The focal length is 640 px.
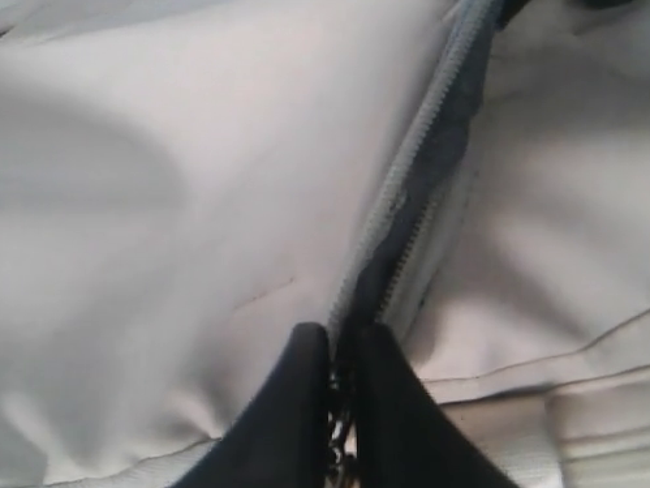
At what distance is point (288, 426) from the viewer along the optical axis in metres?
0.084

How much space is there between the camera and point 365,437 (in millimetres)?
87

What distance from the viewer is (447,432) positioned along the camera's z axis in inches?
3.28

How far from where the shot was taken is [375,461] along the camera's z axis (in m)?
0.076

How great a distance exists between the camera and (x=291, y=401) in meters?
0.090

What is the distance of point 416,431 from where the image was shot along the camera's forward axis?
0.083 m

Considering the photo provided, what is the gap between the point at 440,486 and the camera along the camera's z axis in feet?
0.233

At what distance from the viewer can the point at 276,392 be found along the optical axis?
0.093 metres
